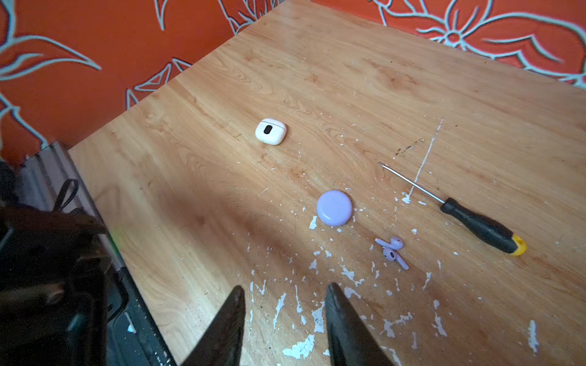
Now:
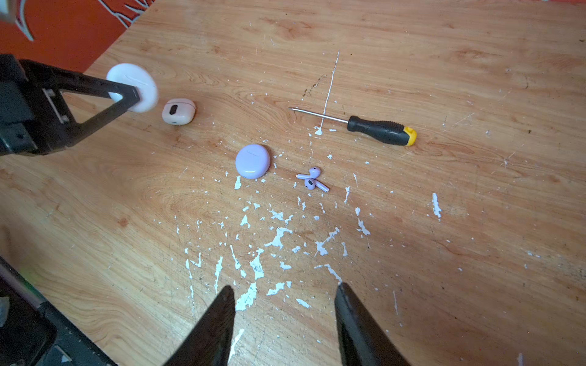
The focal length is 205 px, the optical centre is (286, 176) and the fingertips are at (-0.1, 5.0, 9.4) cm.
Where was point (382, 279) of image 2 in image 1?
out of view
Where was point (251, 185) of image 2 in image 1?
[326, 230]
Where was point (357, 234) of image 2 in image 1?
[432, 330]
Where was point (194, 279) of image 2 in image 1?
[255, 304]
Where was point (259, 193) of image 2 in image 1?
[332, 242]
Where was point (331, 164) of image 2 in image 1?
[415, 240]
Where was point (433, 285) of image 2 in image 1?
out of view
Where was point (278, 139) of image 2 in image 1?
[362, 192]
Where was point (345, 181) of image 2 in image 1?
[427, 265]
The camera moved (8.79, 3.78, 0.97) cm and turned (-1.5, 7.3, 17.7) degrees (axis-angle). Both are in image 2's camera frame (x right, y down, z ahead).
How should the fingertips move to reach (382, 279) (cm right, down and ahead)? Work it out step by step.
Match in image 1: out of view, so can't triangulate
Estimated depth ≈ 22.3 cm
Right of the camera ≈ 10.5 cm
Down from the camera ≈ 10.4 cm
Offset = (right, down, depth) - fingertips = (10.5, 10.4, 22.3) - (-0.1, 5.0, 9.4) = (10.6, 5.4, 12.9) cm
Is that point where the fingertips would close? no
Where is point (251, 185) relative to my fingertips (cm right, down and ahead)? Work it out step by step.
Match in image 1: (326, 230)
Lens distortion: small
Without the rotation = (326, 230) rotated by (1.5, -7.3, -17.7) degrees = (313, 213)
Shift in x = 313 - 251 = 62 px
Pixels from centre = 313 - 286 = 27 px
Depth = (focal length × move right - pixels from centre × move ahead) / shift = (205 × 8.79 - 27 × 0.97) / 62 = (1801.95 - 26.19) / 62 = 1775.76 / 62 = 28.6 cm
Right of the camera ≈ -4.8 cm
Down from the camera ≈ 1.1 cm
Offset = (right, down, depth) - fingertips = (-4.8, 1.1, 28.6) - (-0.1, 5.0, 9.4) = (-4.7, -3.9, 19.2) cm
Is that point where the fingertips would close? no
